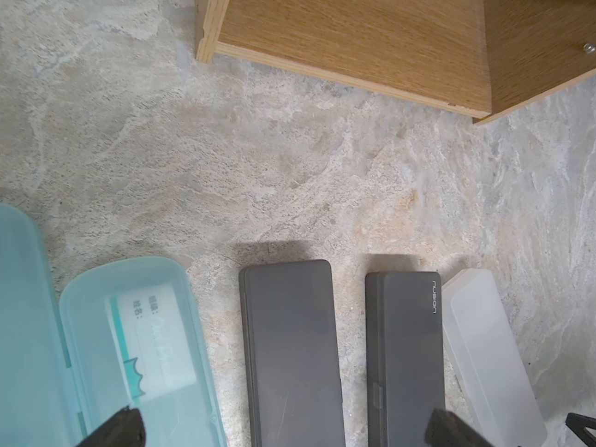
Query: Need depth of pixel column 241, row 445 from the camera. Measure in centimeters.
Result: 21.6
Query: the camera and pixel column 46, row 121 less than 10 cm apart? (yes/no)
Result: no
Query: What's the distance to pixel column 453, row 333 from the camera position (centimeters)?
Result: 32.0
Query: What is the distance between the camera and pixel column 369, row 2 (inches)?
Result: 11.1
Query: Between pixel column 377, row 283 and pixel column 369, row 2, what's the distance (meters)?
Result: 0.227
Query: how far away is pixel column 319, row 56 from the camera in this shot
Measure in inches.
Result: 10.0
